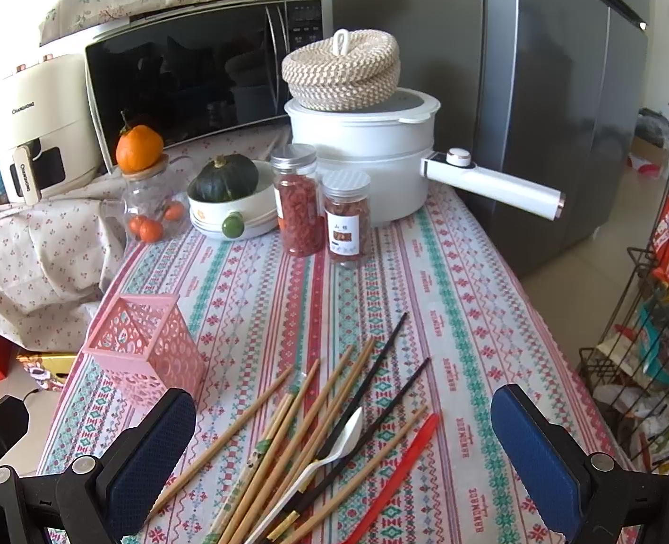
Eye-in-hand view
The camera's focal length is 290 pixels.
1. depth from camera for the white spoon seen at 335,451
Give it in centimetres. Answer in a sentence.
In this image, the depth of the white spoon seen at 335,451 is roughly 27 cm.
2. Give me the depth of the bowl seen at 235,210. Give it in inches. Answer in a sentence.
Measured from the camera, the bowl seen at 235,210 is 19 in away.
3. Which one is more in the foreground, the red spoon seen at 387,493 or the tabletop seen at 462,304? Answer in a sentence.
Out of the red spoon seen at 387,493 and the tabletop seen at 462,304, closest to the camera is the red spoon.
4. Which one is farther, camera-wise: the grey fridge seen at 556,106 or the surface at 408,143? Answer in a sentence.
Between the surface at 408,143 and the grey fridge seen at 556,106, the one that lies farther from the camera is the grey fridge seen at 556,106.
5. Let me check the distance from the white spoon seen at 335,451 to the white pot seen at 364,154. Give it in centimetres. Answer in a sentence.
Measured in 3D, the distance from the white spoon seen at 335,451 to the white pot seen at 364,154 is 36 cm.
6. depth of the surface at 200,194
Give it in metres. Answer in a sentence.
From where the picture was taken, the surface at 200,194 is about 0.51 m away.
